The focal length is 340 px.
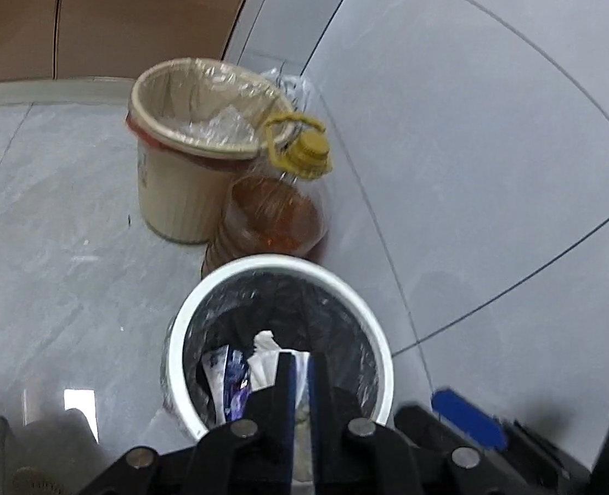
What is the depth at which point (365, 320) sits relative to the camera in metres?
0.390

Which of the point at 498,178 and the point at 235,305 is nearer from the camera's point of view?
the point at 498,178

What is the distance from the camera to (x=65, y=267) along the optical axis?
50.6 cm

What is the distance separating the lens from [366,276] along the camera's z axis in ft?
1.483

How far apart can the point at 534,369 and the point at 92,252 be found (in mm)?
685

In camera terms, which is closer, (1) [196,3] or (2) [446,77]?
(2) [446,77]

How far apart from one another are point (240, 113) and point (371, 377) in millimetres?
476

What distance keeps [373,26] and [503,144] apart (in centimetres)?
32.2

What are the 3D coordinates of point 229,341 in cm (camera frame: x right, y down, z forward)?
(-10.2, 12.6, 43.6)

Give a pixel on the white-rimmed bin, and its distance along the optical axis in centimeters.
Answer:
(197, 331), 31.8 centimeters

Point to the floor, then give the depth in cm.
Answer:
(30,243), 49.3 cm

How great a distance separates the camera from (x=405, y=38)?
0.386m

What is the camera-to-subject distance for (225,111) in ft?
1.826

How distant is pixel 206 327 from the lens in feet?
1.099

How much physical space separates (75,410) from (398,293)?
1.667 ft

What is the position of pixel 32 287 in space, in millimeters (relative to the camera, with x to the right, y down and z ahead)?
(-486, 60, 454)

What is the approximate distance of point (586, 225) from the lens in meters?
0.195

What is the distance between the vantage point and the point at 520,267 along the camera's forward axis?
0.823 feet

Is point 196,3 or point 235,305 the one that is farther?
point 196,3

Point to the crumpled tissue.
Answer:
(263, 360)
